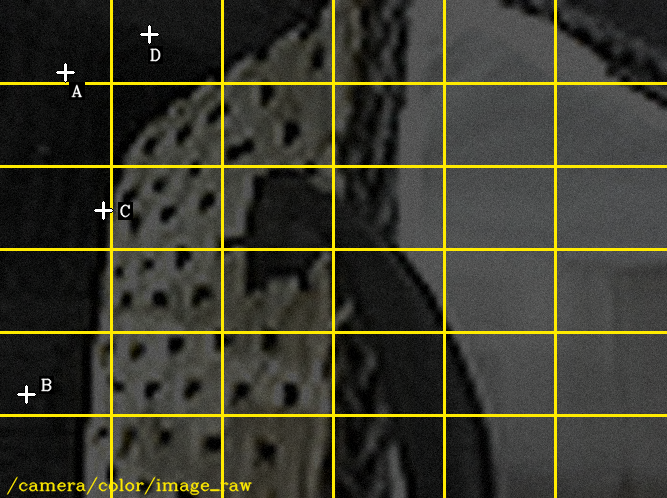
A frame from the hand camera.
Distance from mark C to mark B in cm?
The direct distance between mark B and mark C works out to 11.5 cm.
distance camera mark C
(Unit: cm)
The camera sees mark C at a depth of 40.2 cm.
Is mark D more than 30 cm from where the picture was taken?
Yes
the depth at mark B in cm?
The camera is separated from mark B by 37.6 cm.
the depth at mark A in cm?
The range from the camera to mark A is 38.8 cm.
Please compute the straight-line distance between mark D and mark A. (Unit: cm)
Taking depth into account, mark D and mark A are 6.1 cm apart.
